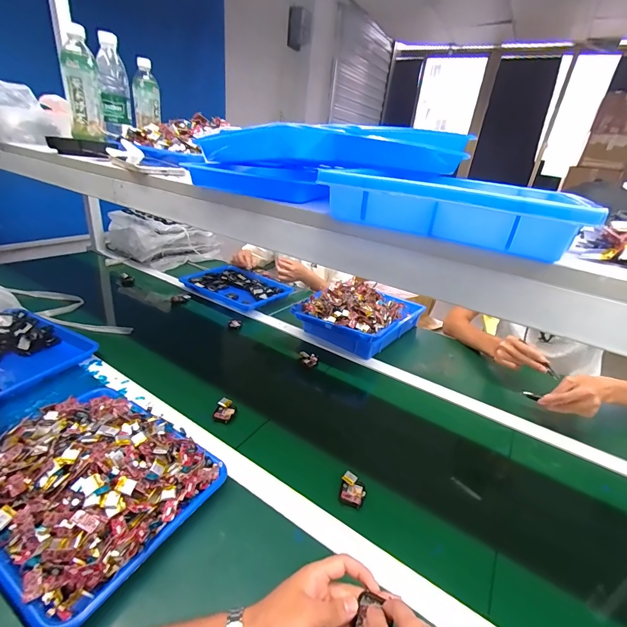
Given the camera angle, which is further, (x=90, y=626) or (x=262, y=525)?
(x=262, y=525)

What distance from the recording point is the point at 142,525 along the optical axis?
0.418m

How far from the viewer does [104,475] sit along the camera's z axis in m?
0.441

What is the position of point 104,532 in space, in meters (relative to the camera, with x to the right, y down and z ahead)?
(-0.251, 0.263, 0.413)

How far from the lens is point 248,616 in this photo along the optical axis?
0.328 meters

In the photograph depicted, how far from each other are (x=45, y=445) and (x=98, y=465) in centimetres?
9.9

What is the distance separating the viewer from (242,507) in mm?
487

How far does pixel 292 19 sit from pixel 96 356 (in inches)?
99.73

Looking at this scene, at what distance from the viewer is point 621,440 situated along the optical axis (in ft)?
2.770

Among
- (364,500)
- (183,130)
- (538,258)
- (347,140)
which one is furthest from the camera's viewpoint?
(183,130)

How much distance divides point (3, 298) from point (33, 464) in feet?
1.926

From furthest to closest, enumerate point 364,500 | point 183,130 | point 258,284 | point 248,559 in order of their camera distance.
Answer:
point 258,284
point 183,130
point 364,500
point 248,559

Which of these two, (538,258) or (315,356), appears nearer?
(538,258)

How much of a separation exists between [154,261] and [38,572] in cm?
104.4

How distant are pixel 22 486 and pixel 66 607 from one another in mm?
154

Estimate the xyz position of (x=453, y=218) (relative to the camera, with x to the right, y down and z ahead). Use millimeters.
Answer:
(113, -76, 277)

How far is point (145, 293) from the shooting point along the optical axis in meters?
1.318

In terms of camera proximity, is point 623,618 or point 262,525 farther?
point 623,618

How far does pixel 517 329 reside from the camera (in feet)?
3.249

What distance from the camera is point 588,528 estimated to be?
86.9cm

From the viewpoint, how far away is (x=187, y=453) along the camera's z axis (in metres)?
0.516

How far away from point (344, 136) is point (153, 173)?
0.940 ft

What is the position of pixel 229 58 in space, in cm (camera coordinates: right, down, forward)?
(-49.0, -148.6, 201.0)
